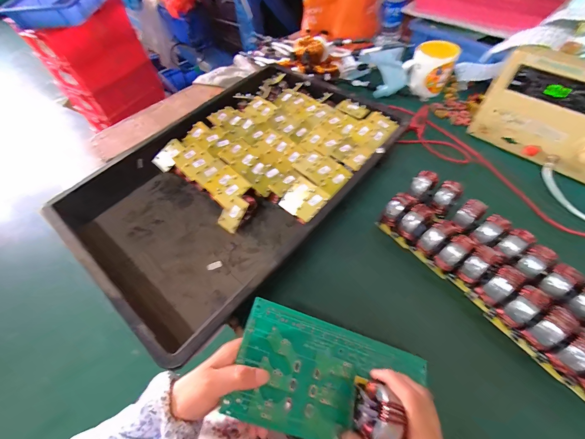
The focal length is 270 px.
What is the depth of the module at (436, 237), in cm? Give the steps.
Opposite edges: (416, 255), (452, 222)
True size ≈ 7.1 cm
Size in pixels = √((452 - 416)² + (255 - 222)²) = 49 px
Depth = focal length · true size / size in pixels = 270 · 7.1 / 49 = 39.1 cm
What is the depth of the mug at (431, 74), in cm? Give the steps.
Opposite edges: (451, 42), (413, 95)
True size ≈ 14.7 cm
Size in pixels = √((451 - 413)² + (95 - 42)²) = 65 px
Depth = focal length · true size / size in pixels = 270 · 14.7 / 65 = 61.1 cm
